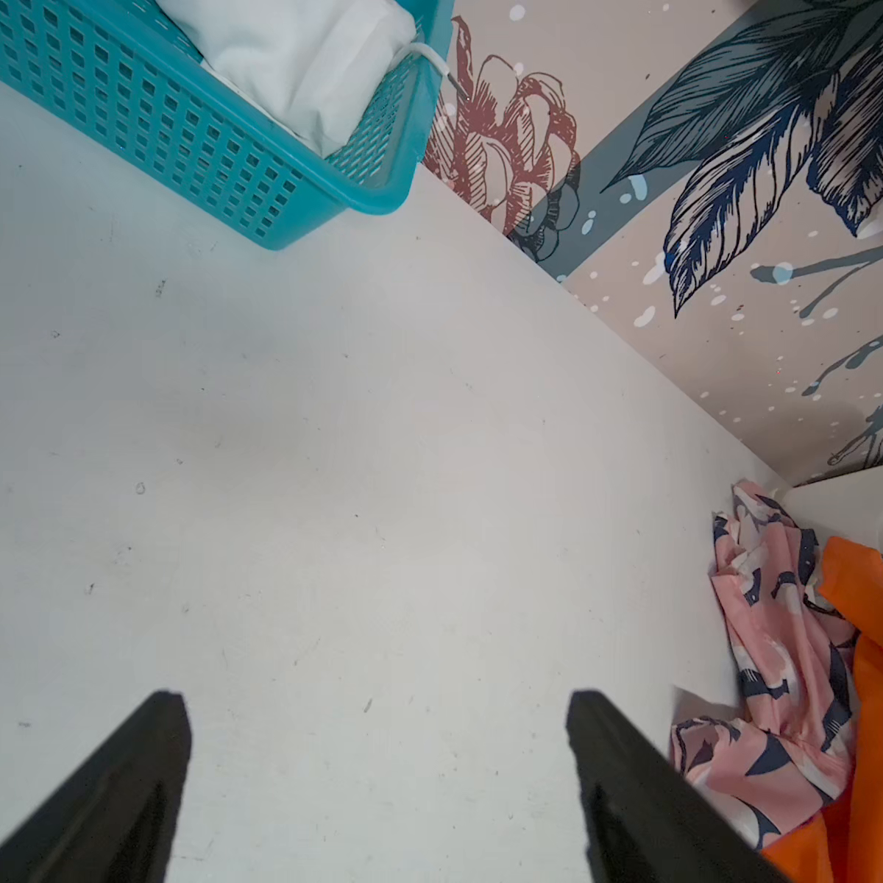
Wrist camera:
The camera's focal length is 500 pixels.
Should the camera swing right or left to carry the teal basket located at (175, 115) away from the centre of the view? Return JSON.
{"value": "right"}
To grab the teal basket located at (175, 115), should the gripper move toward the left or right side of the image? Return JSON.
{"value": "left"}
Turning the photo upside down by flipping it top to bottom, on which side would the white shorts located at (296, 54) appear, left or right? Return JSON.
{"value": "left"}
